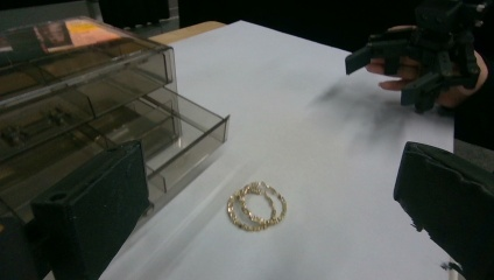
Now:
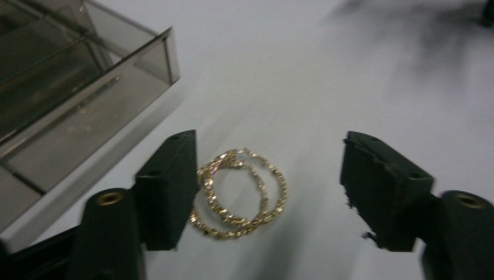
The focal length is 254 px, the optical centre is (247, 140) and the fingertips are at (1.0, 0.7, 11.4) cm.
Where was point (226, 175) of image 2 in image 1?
[250, 197]
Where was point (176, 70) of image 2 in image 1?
[226, 137]
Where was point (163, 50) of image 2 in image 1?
[224, 127]
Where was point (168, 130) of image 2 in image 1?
[215, 170]
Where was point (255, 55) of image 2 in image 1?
[267, 127]
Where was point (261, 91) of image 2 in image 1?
[271, 149]
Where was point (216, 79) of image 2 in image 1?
[242, 142]
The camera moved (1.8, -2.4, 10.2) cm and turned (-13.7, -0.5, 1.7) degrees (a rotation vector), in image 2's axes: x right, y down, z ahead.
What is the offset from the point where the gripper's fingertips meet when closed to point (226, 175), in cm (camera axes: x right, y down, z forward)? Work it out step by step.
Match in image 1: (250, 197)
Lens distortion: small
With the camera's turn undone = (250, 197) rotated by (13.7, 0.5, -1.7) degrees = (253, 135)
Disparity in y = 135 - 175 = -40 px
Pixels from centre = 135 - 140 = -5 px
Depth = (focal length * move down - pixels from centre * move ahead) / disparity = (254 * (-2.4) - (-5) * 10.2) / (-40) = (-609.6 - (-51)) / (-40) = -558.6 / (-40) = 14.0 cm
Right of the camera = (x - centre x) * depth / focal length = (226 - 247) * 14.0 / 254 = -1.2 cm
Down from the camera = (y - centre y) * depth / focal length = (175 - 140) * 14.0 / 254 = 1.9 cm
From the fingertips = (right, down, depth) - fingertips = (-1.2, 1.9, 14.0) - (1.0, 0.7, 11.4) = (-2.2, 1.2, 2.6) cm
Would closing now pinch that exact spot? no
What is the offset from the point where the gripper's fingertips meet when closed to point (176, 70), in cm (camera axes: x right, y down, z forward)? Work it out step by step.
Match in image 1: (226, 137)
Lens distortion: small
With the camera's turn undone = (226, 137) rotated by (13.7, 0.5, -1.7) degrees = (227, 76)
Disparity in x = 227 - 176 = 51 px
Pixels from centre = 227 - 247 = -20 px
Depth = (focal length * move right - pixels from centre * move ahead) / disparity = (254 * 1.8 - (-20) * 10.2) / 51 = (457.2 - (-204)) / 51 = 661.2 / 51 = 13.0 cm
Right of the camera = (x - centre x) * depth / focal length = (176 - 247) * 13.0 / 254 = -3.6 cm
Down from the camera = (y - centre y) * depth / focal length = (70 - 140) * 13.0 / 254 = -3.6 cm
From the fingertips = (right, down, depth) - fingertips = (-3.6, -3.6, 13.0) - (1.0, 0.7, 11.4) = (-4.6, -4.3, 1.6) cm
Would closing now pinch that exact spot? no
